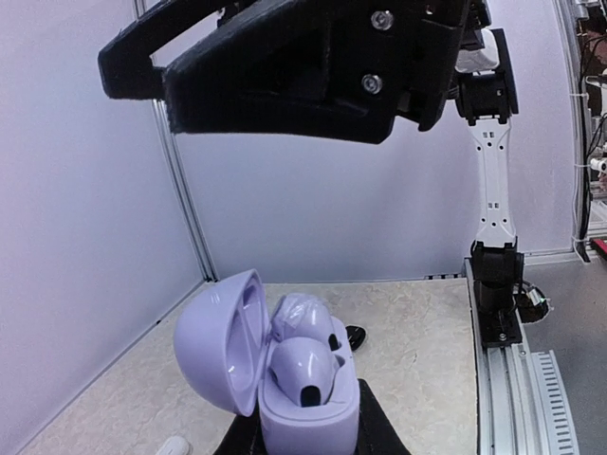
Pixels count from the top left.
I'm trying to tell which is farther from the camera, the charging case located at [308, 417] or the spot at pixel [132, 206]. The spot at pixel [132, 206] is farther.
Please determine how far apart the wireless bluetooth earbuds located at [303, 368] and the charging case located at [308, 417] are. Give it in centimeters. 1.0 cm
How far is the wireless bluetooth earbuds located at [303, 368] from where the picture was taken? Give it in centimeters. I'd say 6.1 cm.
